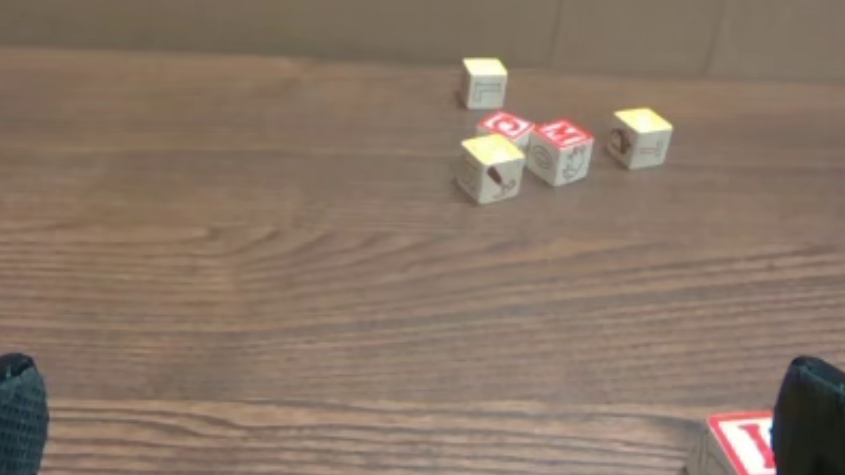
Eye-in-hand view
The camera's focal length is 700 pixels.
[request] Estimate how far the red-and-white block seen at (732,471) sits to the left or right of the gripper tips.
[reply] 4.7 inches to the right
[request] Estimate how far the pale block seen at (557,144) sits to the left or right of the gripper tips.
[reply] 4.0 inches to the right
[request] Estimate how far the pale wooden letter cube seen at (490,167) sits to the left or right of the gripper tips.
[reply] 2.2 inches to the right
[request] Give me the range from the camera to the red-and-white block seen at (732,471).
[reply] 9.7 inches
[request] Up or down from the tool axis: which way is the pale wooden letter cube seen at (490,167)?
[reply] Down
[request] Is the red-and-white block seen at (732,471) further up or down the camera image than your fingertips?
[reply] Down
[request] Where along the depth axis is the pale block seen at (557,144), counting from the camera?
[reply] 17.6 inches
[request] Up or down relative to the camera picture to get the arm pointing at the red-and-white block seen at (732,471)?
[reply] Down
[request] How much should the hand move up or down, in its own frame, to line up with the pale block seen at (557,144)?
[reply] 4.8 inches down
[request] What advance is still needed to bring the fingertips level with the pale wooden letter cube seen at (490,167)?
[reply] 12.0 inches
